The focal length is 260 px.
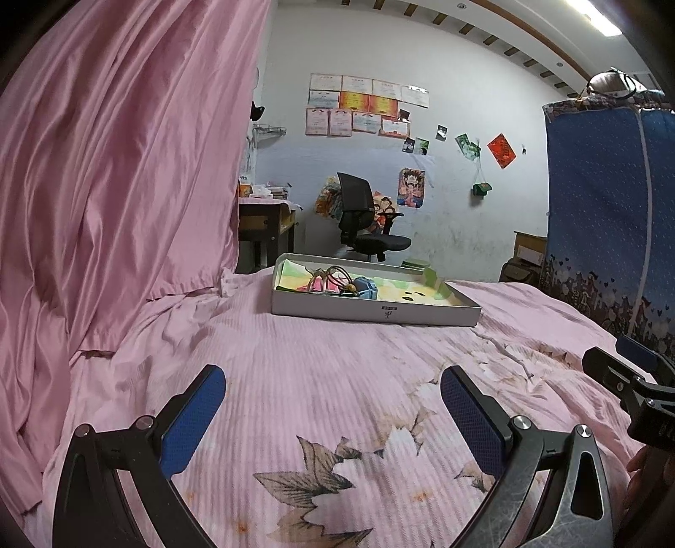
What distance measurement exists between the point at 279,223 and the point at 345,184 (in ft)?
3.267

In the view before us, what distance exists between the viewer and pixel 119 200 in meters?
0.371

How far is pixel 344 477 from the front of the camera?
0.121 m

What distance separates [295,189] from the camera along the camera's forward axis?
2132 millimetres

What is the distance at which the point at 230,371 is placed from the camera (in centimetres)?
20.6

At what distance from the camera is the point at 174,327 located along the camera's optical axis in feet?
1.697

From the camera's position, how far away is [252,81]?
3.215ft

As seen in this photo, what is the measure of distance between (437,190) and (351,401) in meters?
2.497

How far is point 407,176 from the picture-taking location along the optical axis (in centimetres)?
215.6

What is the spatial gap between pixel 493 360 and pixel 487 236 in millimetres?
2629

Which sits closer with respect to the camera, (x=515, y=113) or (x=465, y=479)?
(x=465, y=479)

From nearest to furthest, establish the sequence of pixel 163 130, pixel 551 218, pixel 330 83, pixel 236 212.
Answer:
pixel 163 130, pixel 236 212, pixel 551 218, pixel 330 83

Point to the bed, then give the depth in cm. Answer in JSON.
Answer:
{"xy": [338, 358], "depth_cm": 24.9}

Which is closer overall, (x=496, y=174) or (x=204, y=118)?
(x=204, y=118)

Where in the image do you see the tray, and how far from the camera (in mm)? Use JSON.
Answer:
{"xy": [376, 314], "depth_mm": 366}

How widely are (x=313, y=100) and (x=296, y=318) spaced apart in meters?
2.350

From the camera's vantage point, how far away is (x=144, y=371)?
0.309 metres

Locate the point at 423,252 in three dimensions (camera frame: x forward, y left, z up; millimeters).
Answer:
(2393, -876, 403)

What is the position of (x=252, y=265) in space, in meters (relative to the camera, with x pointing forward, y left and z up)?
(2.212, 0.718, 0.248)
